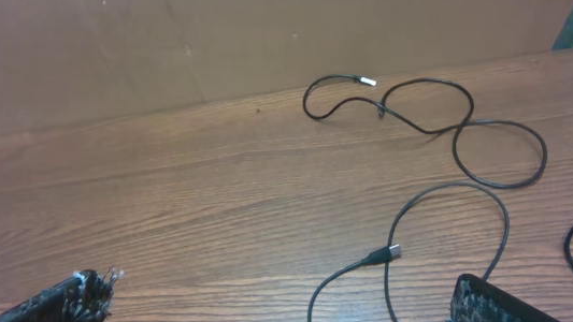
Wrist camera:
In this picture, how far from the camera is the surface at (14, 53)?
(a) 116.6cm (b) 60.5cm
b
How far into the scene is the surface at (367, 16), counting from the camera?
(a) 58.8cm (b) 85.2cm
a
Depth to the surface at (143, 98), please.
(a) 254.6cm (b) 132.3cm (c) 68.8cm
c
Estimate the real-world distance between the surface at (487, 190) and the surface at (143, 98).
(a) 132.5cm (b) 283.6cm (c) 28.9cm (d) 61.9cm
d
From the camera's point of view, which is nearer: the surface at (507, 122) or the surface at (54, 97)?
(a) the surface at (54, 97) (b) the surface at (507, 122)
b
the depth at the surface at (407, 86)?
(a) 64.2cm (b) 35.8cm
a
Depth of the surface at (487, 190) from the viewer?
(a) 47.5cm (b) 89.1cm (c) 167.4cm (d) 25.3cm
a
